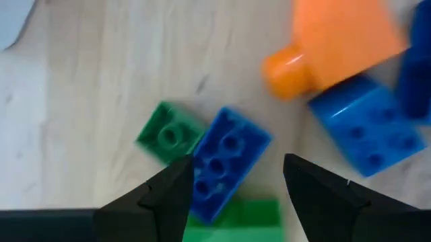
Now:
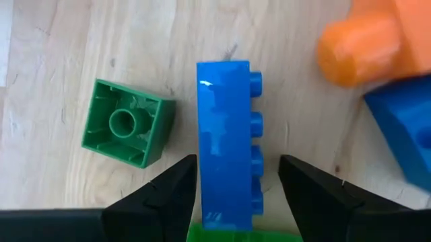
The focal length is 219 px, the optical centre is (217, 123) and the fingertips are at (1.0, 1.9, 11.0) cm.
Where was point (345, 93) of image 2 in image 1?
[293, 103]
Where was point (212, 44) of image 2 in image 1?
[189, 78]
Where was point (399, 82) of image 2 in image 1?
[327, 91]
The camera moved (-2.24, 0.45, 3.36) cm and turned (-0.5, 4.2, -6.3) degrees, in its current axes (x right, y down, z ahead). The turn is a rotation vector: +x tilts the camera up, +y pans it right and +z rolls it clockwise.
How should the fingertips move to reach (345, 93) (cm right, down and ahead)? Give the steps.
Match in image 1: (293, 103)
Lens distortion: small
With the camera's turn undone = (293, 103) rotated by (0.5, -4.2, 6.3) degrees = (277, 109)
Shift in x = 277 - 345 = -68 px
Pixels from centre = 277 - 217 = 60 px
Depth = (focal length * move right - pixels from centre * move ahead) / shift = (219 * (-2.24) - 60 * 3.36) / (-68) = (-490.56 - 201.6) / (-68) = -692.16 / (-68) = 10.2 cm
Right of the camera = (x - centre x) * depth / focal length = (345 - 217) * 10.2 / 219 = 6.0 cm
Down from the camera = (y - centre y) * depth / focal length = (93 - 123) * 10.2 / 219 = -1.4 cm
From the fingertips = (right, down, depth) - fingertips = (6.0, -1.4, 10.2) - (1.0, 1.9, 11.0) = (5.0, -3.3, -0.8) cm
Between the fingers? no
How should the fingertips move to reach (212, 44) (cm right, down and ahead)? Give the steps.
Match in image 1: (189, 78)
Lens distortion: small
With the camera's turn undone = (189, 78) rotated by (0.5, -4.2, 6.3) degrees = (178, 72)
Shift in x = 178 - 212 = -34 px
Pixels from centre = 178 - 217 = -39 px
Depth = (focal length * move right - pixels from centre * move ahead) / shift = (219 * (-2.24) - (-39) * 3.36) / (-34) = (-490.56 - (-131.04)) / (-34) = -359.52 / (-34) = 10.6 cm
Right of the camera = (x - centre x) * depth / focal length = (212 - 217) * 10.6 / 219 = -0.2 cm
Down from the camera = (y - centre y) * depth / focal length = (44 - 123) * 10.6 / 219 = -3.8 cm
From the fingertips = (right, down, depth) - fingertips = (-0.2, -3.8, 10.6) - (1.0, 1.9, 11.0) = (-1.2, -5.7, -0.4) cm
Between the fingers? no
